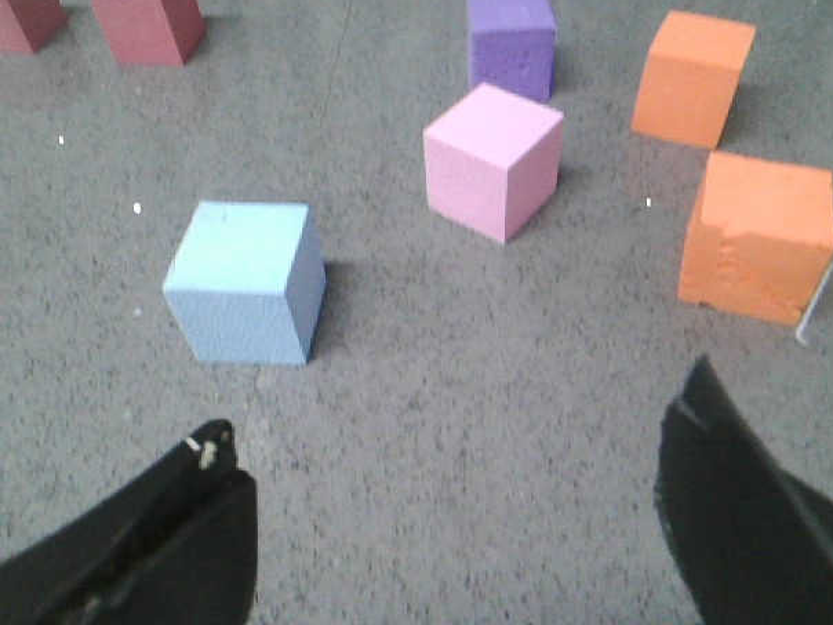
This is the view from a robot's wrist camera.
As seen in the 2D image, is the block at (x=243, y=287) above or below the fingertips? The block at (x=243, y=287) appears above the fingertips in the 2D image.
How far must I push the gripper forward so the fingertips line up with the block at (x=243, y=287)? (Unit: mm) Something like 202 millimeters.
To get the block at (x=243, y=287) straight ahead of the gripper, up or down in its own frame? Move the gripper down.
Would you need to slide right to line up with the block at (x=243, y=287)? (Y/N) N
